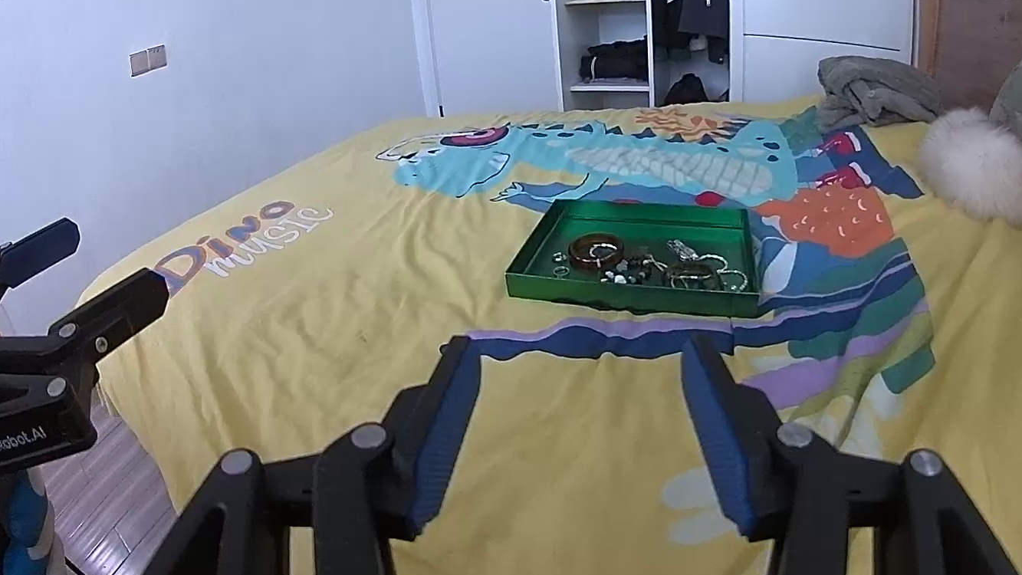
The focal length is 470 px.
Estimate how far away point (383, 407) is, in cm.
41.3
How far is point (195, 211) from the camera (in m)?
1.445
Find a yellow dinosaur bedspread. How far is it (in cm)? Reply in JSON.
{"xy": [343, 287], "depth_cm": 60.4}
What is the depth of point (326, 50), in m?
2.026
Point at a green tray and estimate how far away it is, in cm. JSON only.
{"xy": [627, 296], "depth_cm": 53.5}
